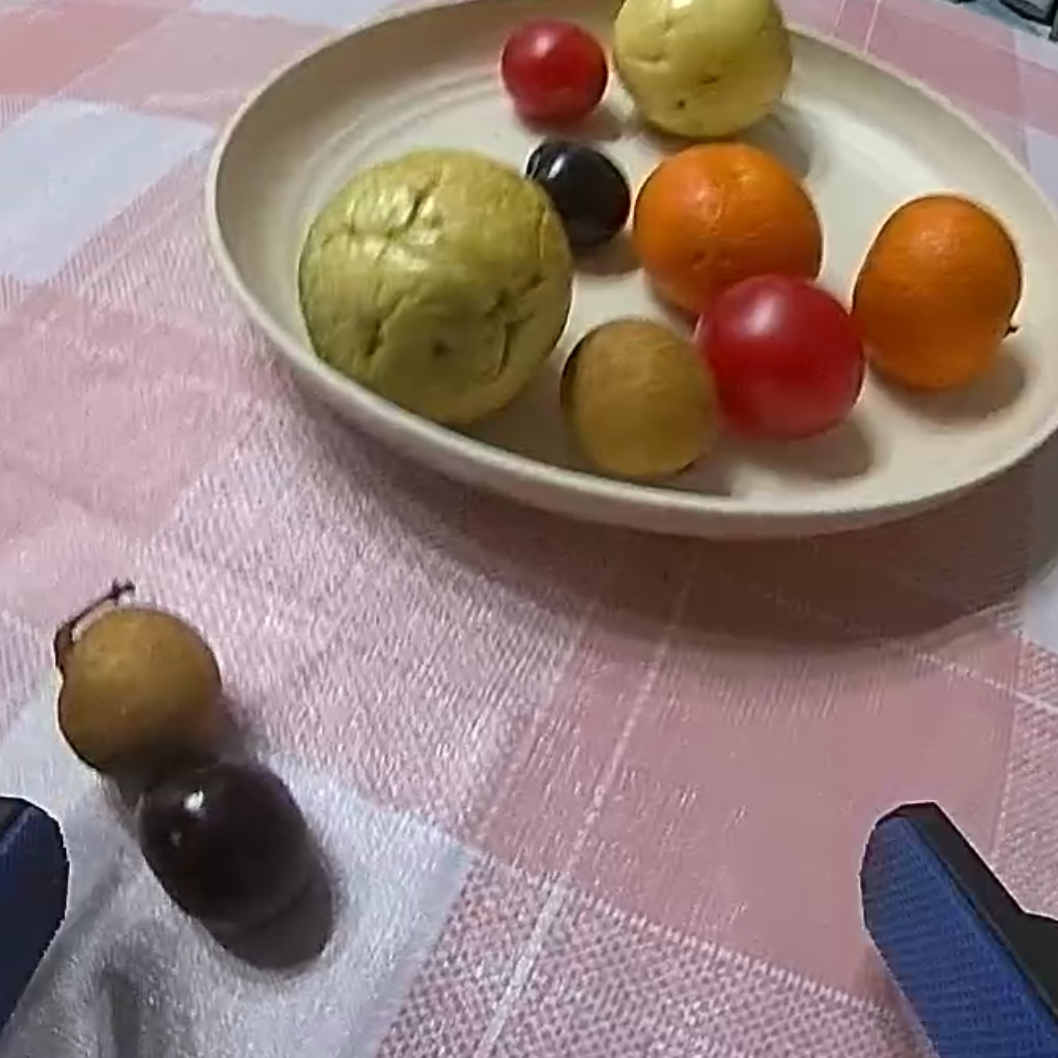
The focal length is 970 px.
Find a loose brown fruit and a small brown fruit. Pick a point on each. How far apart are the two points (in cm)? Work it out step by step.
Loose brown fruit: pixel (136, 683), depth ≈ 12.4 cm
Small brown fruit: pixel (638, 397), depth ≈ 15.2 cm
Gap in the image plane ≈ 8.3 cm
Depth gap = 15.2 - 12.4 = 2.8 cm
Distance = √(gap in the image plane² + depth gap²) = √(8.3² + 2.8²) = 8.8 cm
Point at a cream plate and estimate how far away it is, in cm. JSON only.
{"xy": [355, 119], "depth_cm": 23.1}
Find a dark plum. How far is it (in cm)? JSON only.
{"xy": [230, 846], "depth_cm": 11.5}
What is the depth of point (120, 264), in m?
0.212
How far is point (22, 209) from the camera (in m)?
0.228
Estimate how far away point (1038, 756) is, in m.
0.140
